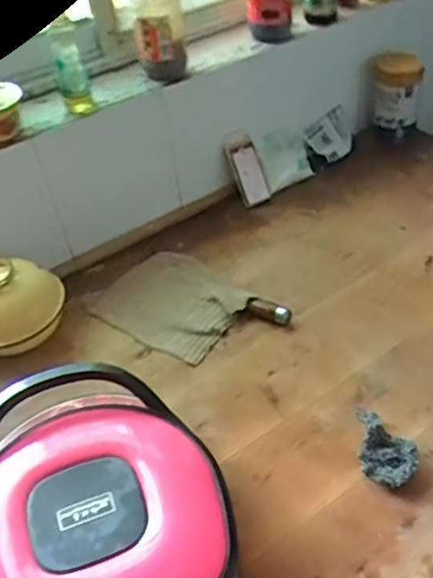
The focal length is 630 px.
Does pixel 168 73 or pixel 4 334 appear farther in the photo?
pixel 168 73

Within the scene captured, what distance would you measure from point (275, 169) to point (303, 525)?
86.6 centimetres

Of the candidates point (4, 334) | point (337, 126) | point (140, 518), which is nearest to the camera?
point (140, 518)

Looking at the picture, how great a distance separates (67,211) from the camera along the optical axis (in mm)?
1283

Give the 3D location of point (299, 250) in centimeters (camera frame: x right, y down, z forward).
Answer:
(15.8, -7.1, 120.7)

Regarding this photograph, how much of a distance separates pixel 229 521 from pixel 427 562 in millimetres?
280

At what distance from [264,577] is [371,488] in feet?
0.647

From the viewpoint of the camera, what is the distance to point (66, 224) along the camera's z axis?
4.219 feet

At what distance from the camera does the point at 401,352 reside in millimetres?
1040

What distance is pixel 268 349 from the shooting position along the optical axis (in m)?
1.062

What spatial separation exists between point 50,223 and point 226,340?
0.433 meters

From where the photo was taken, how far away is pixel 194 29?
1.542m

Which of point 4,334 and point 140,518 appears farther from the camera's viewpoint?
point 4,334

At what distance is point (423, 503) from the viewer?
83.4cm

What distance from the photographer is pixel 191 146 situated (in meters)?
1.382

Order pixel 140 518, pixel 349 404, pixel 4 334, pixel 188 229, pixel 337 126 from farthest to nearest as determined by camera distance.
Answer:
1. pixel 337 126
2. pixel 188 229
3. pixel 4 334
4. pixel 349 404
5. pixel 140 518

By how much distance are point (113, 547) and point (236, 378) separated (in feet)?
1.290

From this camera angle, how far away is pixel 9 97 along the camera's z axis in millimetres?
1156

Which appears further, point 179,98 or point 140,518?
point 179,98

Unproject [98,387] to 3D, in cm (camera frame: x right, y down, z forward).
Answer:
(-18.3, 15.4, 98.9)

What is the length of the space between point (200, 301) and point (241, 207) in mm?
337

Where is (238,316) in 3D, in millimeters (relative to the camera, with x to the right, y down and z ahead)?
(41, 49, 1139)

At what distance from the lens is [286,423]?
0.963 m
